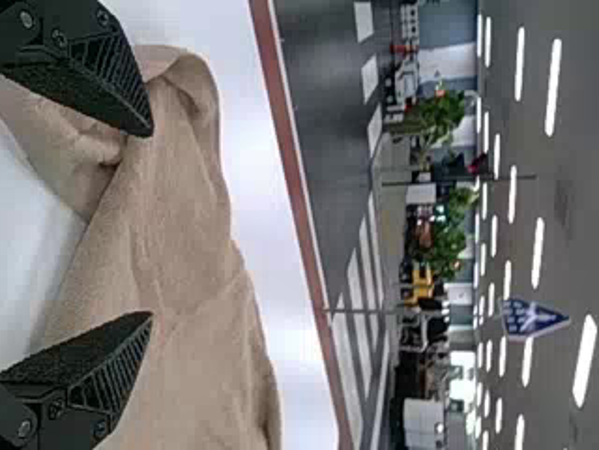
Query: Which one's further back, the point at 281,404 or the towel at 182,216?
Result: the point at 281,404
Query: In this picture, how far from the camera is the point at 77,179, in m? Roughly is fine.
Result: 0.28 m
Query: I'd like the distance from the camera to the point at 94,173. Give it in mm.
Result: 297 mm
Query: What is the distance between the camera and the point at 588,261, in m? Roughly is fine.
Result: 4.58 m
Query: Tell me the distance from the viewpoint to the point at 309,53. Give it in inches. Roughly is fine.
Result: 146 in
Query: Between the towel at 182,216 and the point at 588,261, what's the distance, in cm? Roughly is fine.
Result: 545 cm
